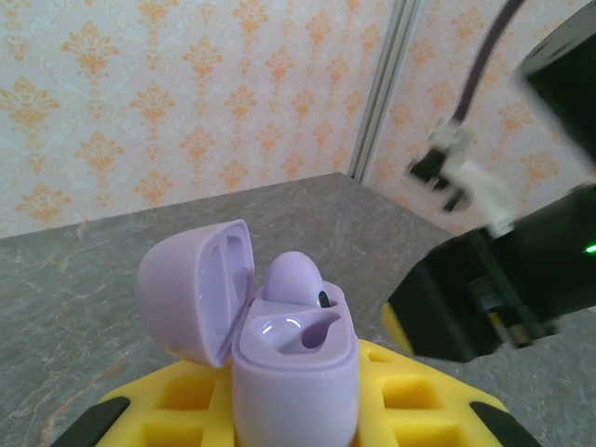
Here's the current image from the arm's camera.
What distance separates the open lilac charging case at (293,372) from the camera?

2.0 in.

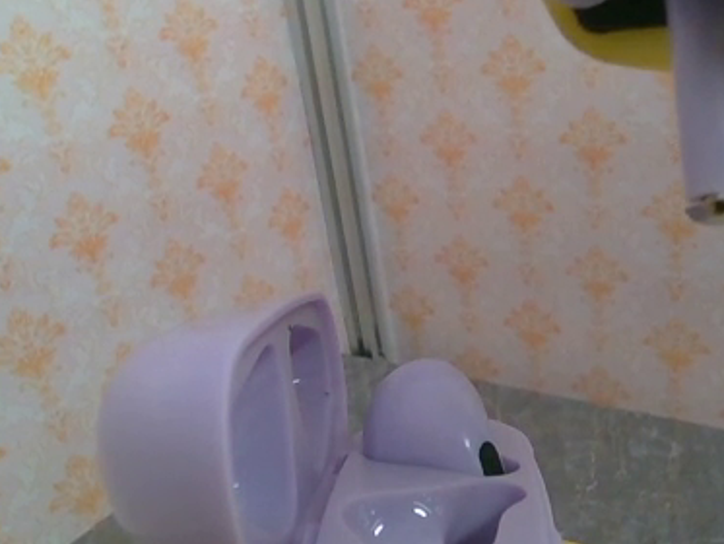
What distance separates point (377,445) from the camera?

3.4 in.

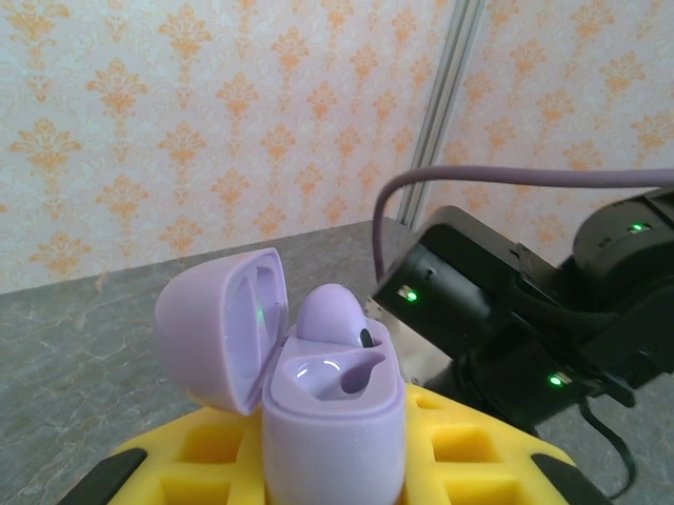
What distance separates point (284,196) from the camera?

25.9 in.

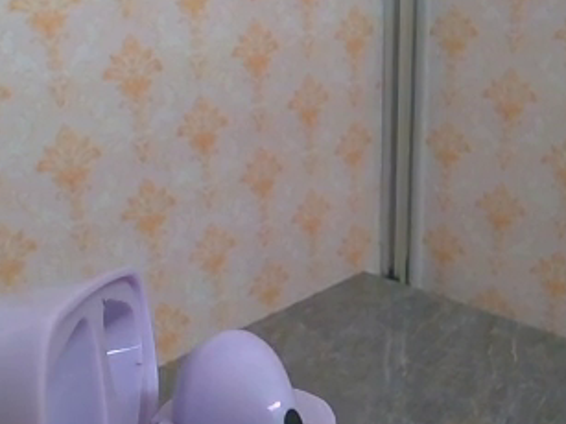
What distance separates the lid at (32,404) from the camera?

2.0 in.

